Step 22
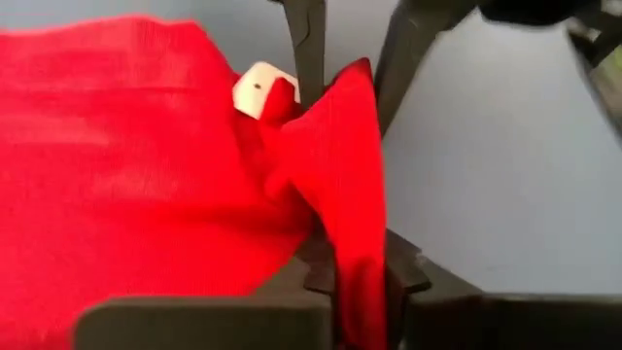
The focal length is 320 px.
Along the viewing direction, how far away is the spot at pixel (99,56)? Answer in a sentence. The scene depth at the spot at pixel (99,56) is 13.2 centimetres.
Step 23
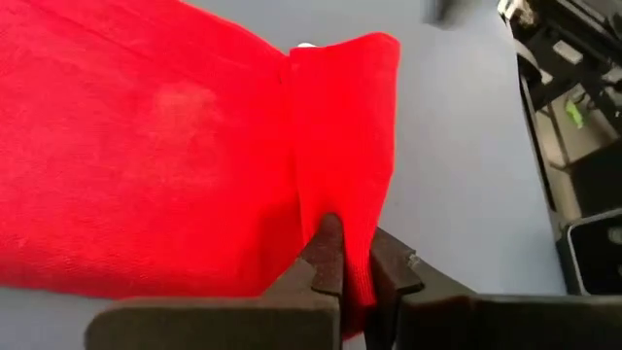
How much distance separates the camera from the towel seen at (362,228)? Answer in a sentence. Seen from the camera, the towel seen at (362,228) lies at a depth of 8.9 centimetres.
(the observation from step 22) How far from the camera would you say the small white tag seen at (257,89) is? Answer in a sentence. Along the camera's viewing axis, the small white tag seen at (257,89) is 13.9 centimetres out.
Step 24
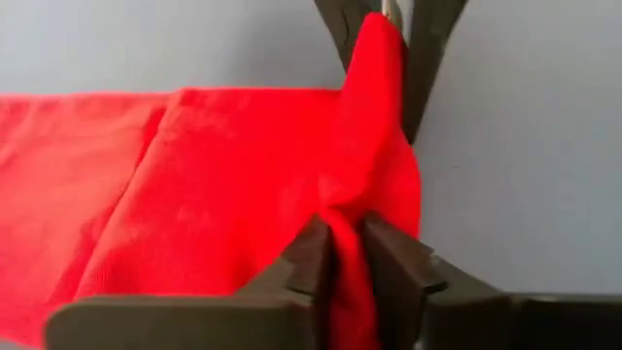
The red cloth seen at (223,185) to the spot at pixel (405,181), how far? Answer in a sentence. The red cloth seen at (223,185) and the spot at pixel (405,181) are 7.6 centimetres apart.
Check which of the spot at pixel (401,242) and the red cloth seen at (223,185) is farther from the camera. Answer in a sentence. When the spot at pixel (401,242) and the red cloth seen at (223,185) are compared by camera distance, the farther is the red cloth seen at (223,185).
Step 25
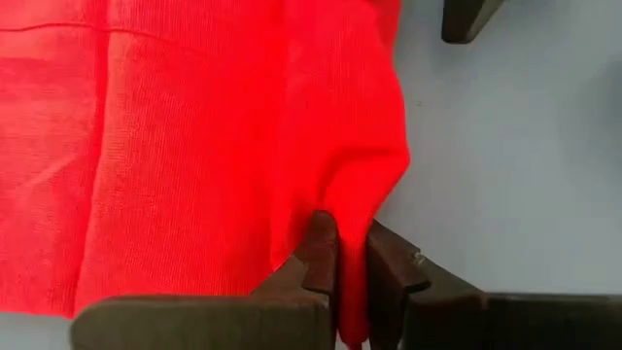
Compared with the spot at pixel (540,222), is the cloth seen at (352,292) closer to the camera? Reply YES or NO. YES.
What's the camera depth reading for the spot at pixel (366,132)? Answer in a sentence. From the lens, the spot at pixel (366,132) is about 9.6 centimetres away.
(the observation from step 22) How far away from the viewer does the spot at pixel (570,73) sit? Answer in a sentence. The range from the camera to the spot at pixel (570,73) is 22.4 centimetres.
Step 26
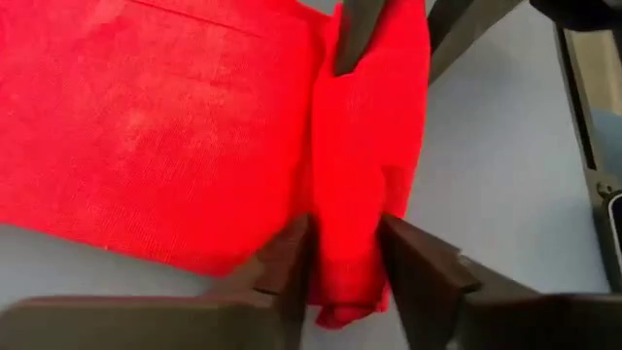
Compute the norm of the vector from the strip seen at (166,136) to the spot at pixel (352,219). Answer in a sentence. The distance of the strip seen at (166,136) from the spot at pixel (352,219) is about 6.6 centimetres.
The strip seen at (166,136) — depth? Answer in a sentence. Relative to the camera, the strip seen at (166,136) sits at a depth of 10.3 centimetres.
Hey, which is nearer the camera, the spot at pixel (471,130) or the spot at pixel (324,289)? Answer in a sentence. From the camera's viewpoint, the closer of the spot at pixel (471,130) and the spot at pixel (324,289) is the spot at pixel (324,289).
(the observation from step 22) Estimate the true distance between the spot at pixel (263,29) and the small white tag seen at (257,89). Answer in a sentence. The spot at pixel (263,29) and the small white tag seen at (257,89) sit about 5.3 centimetres from each other.
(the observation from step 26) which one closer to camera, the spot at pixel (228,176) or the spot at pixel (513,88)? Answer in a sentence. Between the spot at pixel (228,176) and the spot at pixel (513,88), the one that comes first in depth is the spot at pixel (228,176).
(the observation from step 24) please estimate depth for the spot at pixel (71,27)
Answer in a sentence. The distance between the lens and the spot at pixel (71,27) is 21.3 centimetres.
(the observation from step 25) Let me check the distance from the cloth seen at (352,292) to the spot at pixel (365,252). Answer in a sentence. The distance separating the cloth seen at (352,292) and the spot at pixel (365,252) is roughly 1.1 centimetres.
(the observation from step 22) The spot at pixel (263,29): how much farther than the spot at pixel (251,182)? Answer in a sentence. The extra depth of the spot at pixel (263,29) over the spot at pixel (251,182) is 5.2 centimetres.
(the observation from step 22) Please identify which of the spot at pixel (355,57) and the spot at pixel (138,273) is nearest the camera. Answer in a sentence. Of the two, the spot at pixel (355,57) and the spot at pixel (138,273), the one nearest the camera is the spot at pixel (138,273).
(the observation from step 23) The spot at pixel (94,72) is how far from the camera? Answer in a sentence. Relative to the camera, the spot at pixel (94,72) sits at a depth of 10.6 centimetres.
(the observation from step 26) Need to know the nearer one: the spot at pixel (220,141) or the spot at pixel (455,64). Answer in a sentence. The spot at pixel (220,141) and the spot at pixel (455,64) differ in depth, and the closer of them is the spot at pixel (220,141).
